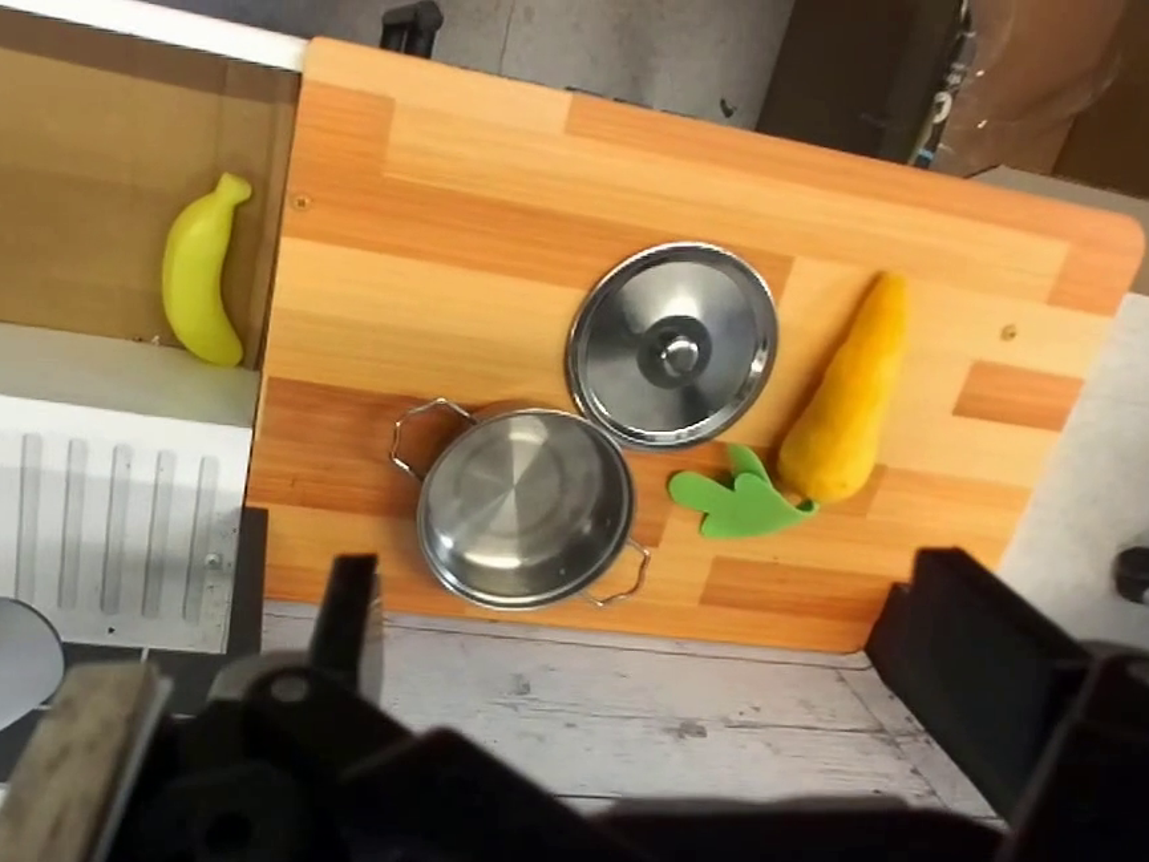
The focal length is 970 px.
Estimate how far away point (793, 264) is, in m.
0.431
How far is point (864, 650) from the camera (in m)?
0.529
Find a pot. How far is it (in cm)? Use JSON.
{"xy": [528, 496], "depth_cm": 45.5}
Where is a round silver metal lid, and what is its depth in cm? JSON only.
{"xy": [675, 330], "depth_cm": 43.3}
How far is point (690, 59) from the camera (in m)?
0.982
